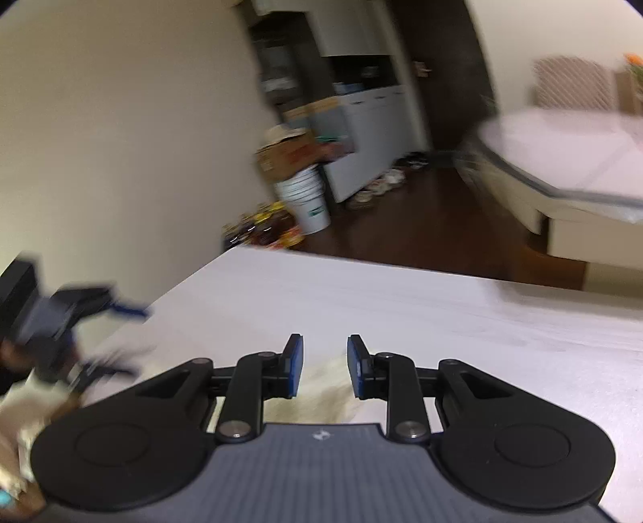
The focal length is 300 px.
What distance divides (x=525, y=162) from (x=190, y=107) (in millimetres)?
1920

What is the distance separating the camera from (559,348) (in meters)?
0.159

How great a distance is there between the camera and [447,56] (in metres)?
2.201

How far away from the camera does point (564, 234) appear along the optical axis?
0.190 meters

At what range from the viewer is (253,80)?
1.836m

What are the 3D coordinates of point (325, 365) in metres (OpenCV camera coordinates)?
(0.003, 0.074, 0.233)

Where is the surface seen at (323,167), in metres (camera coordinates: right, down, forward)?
(0.008, -0.762, 2.042)

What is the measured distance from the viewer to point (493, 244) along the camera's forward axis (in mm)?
1357

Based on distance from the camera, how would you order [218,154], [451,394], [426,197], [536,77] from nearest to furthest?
[451,394] < [536,77] < [218,154] < [426,197]

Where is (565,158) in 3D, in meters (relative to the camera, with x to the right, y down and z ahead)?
(0.242, -0.115, 0.207)

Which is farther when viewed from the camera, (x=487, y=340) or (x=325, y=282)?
(x=325, y=282)

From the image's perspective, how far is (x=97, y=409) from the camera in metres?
0.051

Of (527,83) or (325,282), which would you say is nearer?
(325,282)

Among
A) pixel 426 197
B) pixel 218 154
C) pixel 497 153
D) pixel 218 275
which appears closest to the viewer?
pixel 497 153

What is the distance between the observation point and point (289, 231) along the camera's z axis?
190.4cm

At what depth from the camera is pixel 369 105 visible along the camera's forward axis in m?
2.275

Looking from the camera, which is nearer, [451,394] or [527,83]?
[451,394]

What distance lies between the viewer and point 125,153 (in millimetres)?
1315

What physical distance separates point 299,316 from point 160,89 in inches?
72.57

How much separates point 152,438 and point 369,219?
2090 millimetres

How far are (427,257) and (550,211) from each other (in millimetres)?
1310

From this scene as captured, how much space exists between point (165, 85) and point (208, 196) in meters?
0.801

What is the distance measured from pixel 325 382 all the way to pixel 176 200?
5.638 ft
